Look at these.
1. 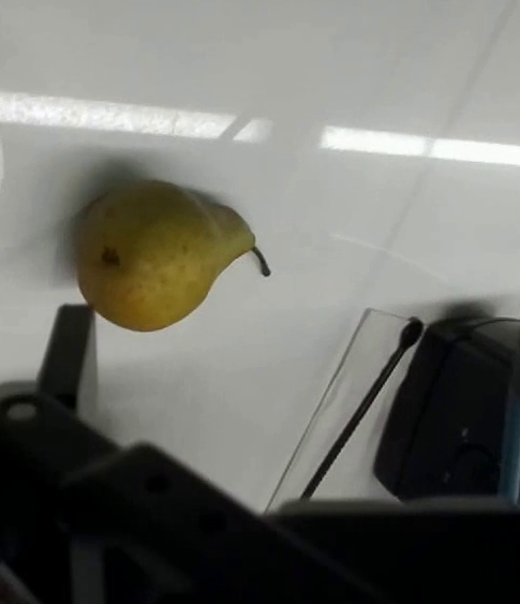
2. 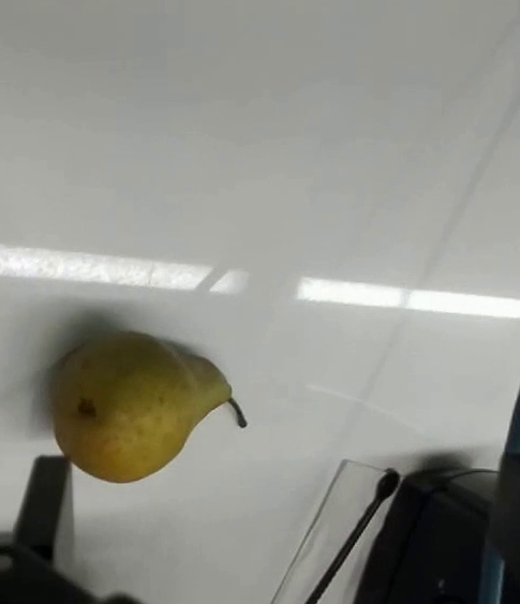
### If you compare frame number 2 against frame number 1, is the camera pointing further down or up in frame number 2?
up

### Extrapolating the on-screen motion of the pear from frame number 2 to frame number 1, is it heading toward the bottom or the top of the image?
the top

